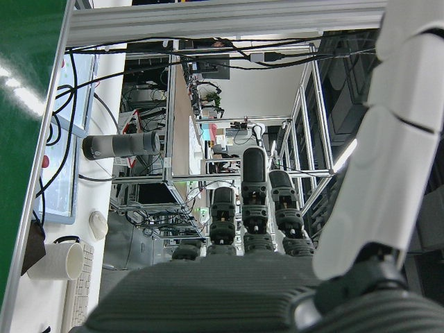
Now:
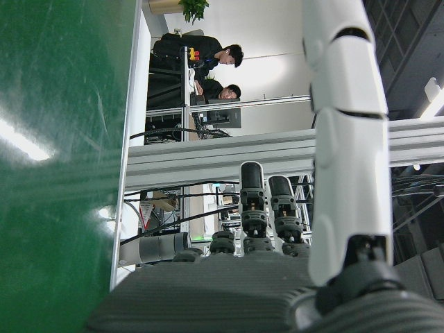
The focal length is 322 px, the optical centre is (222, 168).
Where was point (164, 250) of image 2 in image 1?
[134, 145]
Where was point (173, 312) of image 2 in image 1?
on the gripper
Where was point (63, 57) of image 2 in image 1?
out of view
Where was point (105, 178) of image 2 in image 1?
out of view
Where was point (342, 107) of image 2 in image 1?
moved
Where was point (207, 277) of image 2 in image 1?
on the gripper
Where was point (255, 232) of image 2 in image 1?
moved
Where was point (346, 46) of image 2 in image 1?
moved
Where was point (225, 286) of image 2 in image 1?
on the gripper
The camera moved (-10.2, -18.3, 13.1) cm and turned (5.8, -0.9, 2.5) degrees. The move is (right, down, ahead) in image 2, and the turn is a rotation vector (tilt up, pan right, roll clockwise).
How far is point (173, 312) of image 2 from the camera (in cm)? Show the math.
Match in image 1: it moves with the camera, so can't triangulate
Depth ~ 9.9 cm
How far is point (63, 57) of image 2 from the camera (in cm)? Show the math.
Match in image 1: out of view, so can't triangulate
Depth ~ 21.9 cm
